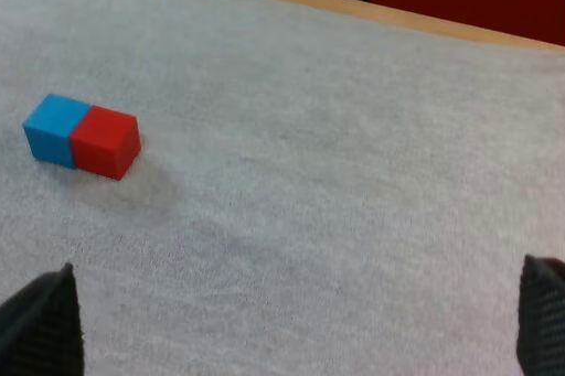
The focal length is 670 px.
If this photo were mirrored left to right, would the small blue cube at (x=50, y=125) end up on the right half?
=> yes
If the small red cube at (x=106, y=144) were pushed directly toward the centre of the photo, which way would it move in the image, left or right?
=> right
